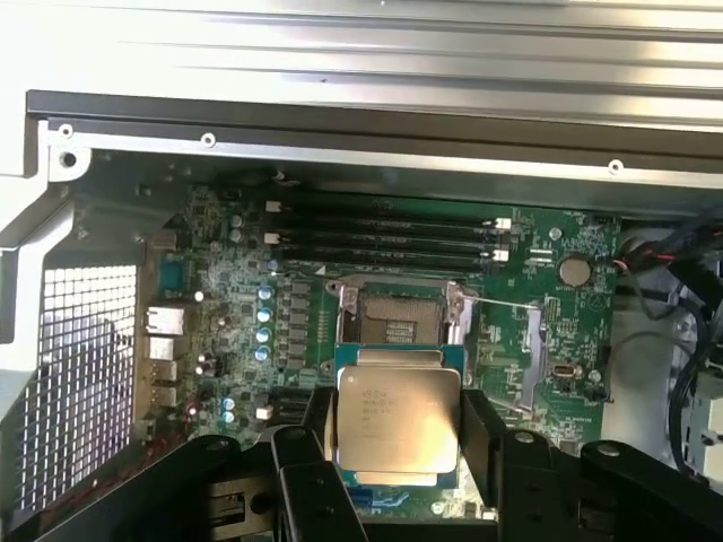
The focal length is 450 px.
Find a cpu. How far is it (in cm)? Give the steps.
Location: (398, 421)
Endpoints: (392, 486), (397, 345)
Span in pixels = √((397 − 392)² + (486 − 345)²) = 141 px
Real span ≈ 4.5 cm
Depth = focal length × real span ÷ span in pixels = 450 × 4.5 ÷ 141 = 14.4 cm
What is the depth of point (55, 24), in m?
0.153
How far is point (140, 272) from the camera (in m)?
0.277
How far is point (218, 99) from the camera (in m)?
0.153
